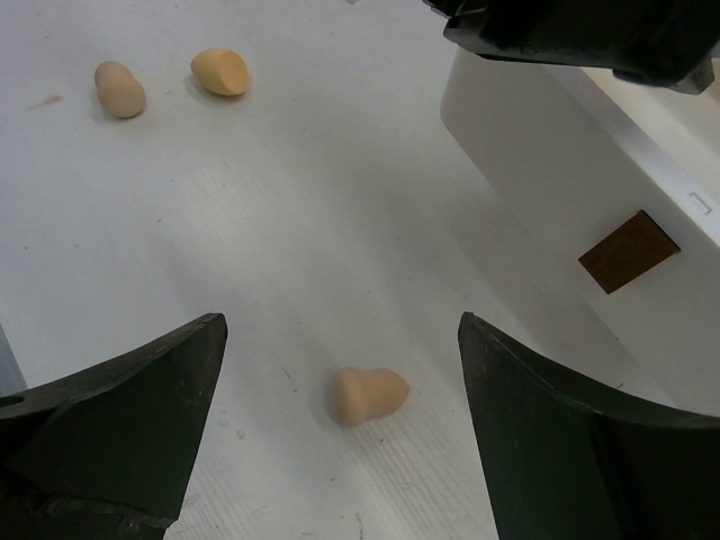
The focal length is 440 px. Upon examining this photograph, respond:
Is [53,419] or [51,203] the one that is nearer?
[53,419]

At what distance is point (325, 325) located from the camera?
13.74 inches

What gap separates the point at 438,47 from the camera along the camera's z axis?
49.4cm

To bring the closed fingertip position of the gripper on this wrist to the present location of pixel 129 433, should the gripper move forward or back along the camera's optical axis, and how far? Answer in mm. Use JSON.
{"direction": "back", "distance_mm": 60}

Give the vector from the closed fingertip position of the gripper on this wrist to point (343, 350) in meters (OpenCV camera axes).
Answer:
(-0.007, 0.041, 0.193)

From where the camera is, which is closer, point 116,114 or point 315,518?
point 315,518

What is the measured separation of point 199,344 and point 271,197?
28.1 centimetres

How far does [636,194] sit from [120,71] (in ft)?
1.387

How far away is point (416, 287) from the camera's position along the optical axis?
1.216 feet

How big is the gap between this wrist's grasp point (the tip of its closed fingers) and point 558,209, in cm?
12.3

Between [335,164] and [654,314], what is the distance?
299 millimetres

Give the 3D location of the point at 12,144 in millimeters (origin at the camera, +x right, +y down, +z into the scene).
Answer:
(-308, -117, 386)

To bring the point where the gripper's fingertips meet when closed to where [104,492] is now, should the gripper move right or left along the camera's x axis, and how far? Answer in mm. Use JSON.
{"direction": "left", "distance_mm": 41}

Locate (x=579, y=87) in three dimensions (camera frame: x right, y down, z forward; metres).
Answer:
(0.085, -0.074, 0.169)

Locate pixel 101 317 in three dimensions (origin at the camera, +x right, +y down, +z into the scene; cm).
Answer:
(-19.7, 3.1, 33.3)

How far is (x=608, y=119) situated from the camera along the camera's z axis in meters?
0.164

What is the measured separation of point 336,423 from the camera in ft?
1.049

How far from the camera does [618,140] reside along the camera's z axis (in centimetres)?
16.2

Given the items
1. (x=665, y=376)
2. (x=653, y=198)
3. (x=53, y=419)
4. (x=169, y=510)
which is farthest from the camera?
(x=665, y=376)

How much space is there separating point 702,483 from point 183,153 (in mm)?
427

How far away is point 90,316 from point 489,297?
0.318 meters

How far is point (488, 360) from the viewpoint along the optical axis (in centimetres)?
11.9

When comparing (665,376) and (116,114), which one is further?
(116,114)

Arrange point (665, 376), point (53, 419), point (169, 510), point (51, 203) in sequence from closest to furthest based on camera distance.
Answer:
point (53, 419) < point (169, 510) < point (665, 376) < point (51, 203)

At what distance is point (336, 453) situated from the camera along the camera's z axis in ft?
1.022

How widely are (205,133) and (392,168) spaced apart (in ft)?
0.587

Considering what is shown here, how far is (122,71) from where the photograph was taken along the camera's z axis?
0.394 meters
